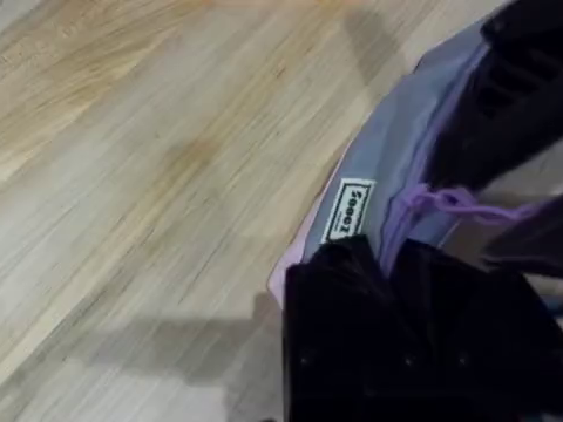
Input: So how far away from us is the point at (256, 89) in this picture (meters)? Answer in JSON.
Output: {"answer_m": 0.309}
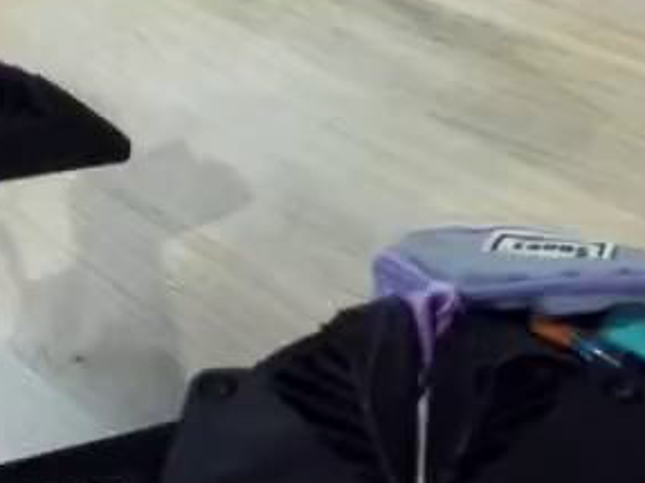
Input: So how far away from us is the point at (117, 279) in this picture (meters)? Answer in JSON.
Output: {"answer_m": 0.381}
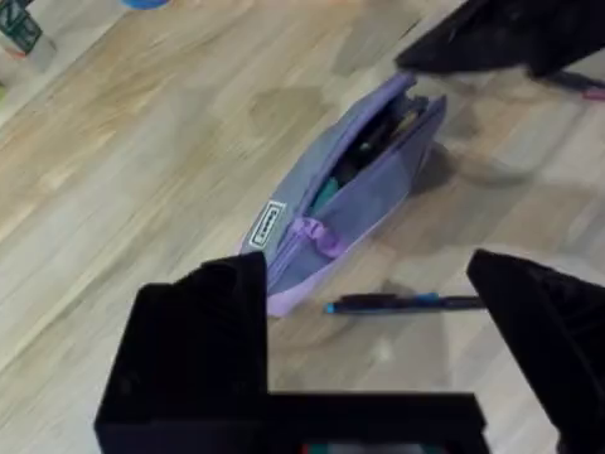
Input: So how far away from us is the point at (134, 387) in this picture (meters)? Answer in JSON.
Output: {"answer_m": 0.093}
